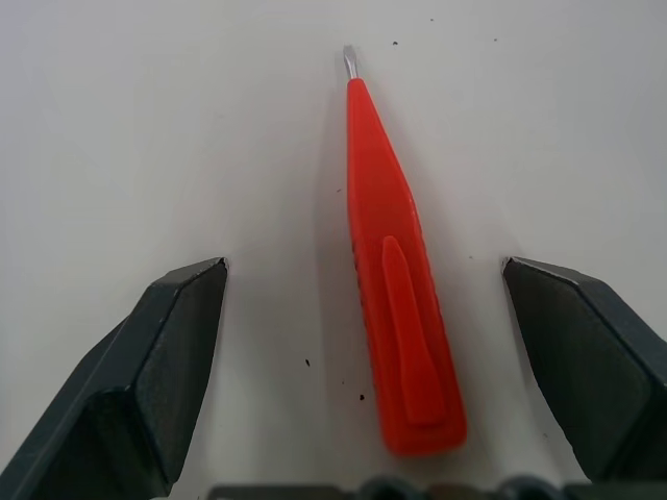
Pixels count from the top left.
Question: Not the length, the width: how wide is the screwdriver (centimetres)?
Answer: Approximately 1.6 cm.

Question: what is distance of the screwdriver to the camera
Answer in centimetres.
Answer: Approximately 8.0 cm.

